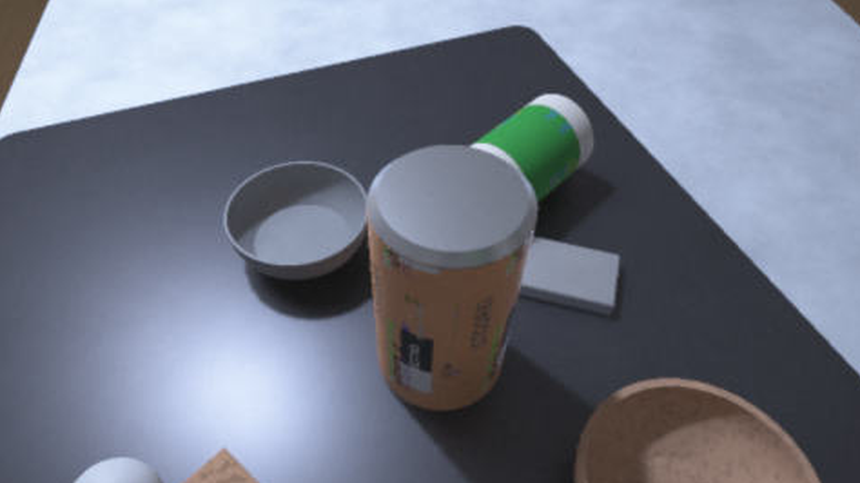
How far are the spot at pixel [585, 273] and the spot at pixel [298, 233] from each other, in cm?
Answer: 17
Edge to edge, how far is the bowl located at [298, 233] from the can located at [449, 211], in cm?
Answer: 4
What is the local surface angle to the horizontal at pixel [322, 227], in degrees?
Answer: 0
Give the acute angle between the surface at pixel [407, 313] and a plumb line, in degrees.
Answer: 0
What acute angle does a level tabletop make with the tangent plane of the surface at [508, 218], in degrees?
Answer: 0
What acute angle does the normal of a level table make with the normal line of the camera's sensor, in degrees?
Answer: 42
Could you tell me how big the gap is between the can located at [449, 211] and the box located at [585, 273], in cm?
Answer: 3
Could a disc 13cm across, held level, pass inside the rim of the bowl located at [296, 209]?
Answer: no
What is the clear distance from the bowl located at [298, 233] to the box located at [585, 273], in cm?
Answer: 9
